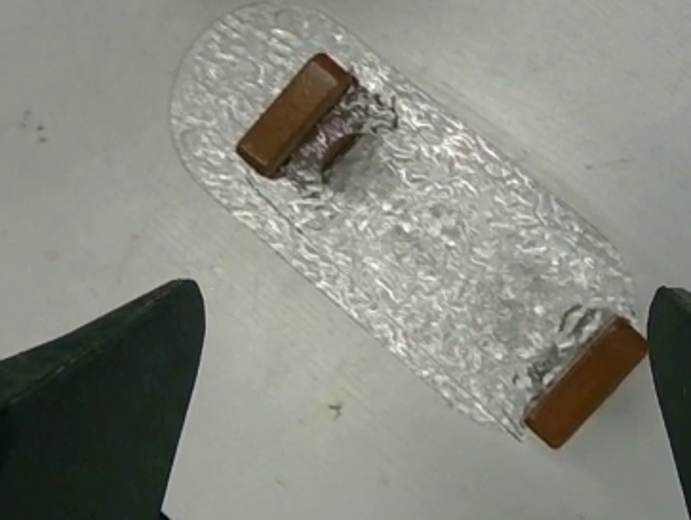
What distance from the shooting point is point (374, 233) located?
402mm

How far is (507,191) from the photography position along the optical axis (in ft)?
1.262

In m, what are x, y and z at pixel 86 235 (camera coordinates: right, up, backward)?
(-0.146, 0.015, -0.447)

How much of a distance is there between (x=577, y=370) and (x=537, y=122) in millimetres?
144

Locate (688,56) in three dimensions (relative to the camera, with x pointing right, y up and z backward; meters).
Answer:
(0.176, 0.105, -0.362)

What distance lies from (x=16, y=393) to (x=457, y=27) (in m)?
0.344

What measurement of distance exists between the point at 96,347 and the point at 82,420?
1.0 cm

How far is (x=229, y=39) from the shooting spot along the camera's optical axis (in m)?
0.425

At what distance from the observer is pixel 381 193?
402 millimetres

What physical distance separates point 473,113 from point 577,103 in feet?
0.181

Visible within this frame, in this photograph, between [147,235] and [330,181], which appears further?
[147,235]

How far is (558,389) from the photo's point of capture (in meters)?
0.300

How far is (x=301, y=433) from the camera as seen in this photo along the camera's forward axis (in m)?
0.414

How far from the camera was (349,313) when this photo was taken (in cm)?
40.7

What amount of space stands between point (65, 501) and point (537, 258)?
0.312 metres

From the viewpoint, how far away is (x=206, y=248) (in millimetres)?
428

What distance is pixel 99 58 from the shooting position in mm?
445

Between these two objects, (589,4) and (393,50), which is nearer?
(589,4)

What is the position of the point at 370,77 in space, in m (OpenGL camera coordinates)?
(0.014, 0.099, -0.404)

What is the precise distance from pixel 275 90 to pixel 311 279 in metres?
0.106

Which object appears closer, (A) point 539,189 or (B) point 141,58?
(A) point 539,189
